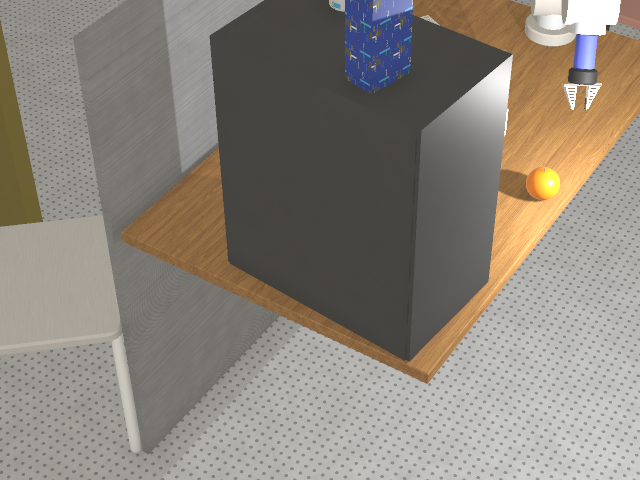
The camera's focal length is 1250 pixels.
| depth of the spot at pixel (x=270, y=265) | 8.4 feet |
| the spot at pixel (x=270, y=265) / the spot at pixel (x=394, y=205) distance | 1.4 feet |
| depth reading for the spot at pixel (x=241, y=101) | 7.6 feet |
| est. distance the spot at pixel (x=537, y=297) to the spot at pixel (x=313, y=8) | 5.2 feet |
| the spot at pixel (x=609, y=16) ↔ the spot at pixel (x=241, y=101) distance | 2.9 feet |
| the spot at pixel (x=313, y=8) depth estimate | 7.7 feet |
